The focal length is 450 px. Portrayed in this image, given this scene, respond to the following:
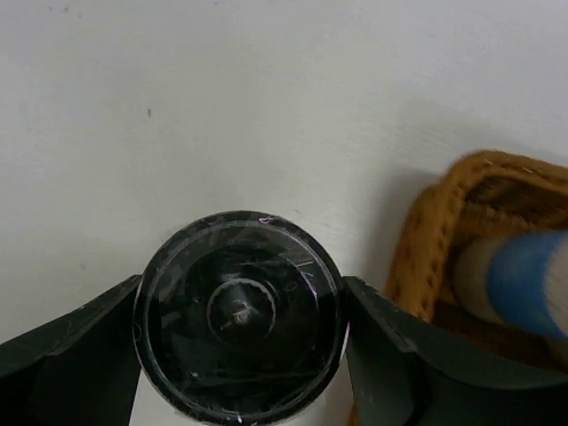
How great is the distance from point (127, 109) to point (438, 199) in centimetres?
21.0

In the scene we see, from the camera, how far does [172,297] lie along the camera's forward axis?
12.4 centimetres

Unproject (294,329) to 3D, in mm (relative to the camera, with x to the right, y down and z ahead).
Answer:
(3, 32, 124)

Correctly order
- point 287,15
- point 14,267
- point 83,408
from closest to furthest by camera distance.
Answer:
1. point 83,408
2. point 14,267
3. point 287,15

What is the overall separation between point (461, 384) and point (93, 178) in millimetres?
283

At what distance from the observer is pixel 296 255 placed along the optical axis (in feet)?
0.418

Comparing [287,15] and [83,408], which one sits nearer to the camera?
[83,408]

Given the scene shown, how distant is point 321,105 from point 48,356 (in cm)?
28.0

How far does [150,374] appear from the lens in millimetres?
121

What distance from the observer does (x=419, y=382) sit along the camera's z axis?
76 millimetres

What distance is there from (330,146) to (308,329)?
217 mm

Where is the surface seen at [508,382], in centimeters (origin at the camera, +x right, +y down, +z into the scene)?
(3.1, 2.4, 6.4)

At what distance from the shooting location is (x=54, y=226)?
0.287 metres

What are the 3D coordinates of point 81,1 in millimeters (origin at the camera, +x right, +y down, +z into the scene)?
(-141, -147, 313)

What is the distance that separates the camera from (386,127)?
1.097ft

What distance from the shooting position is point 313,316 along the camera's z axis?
0.125m

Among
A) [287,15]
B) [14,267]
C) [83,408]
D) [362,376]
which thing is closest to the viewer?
[83,408]

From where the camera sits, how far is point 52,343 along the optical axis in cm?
8.6

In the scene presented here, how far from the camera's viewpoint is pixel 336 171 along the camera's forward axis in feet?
1.060

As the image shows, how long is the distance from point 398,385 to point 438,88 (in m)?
0.302

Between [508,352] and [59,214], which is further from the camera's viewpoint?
[508,352]

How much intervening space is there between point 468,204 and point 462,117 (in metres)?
0.068

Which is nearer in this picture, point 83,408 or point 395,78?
point 83,408
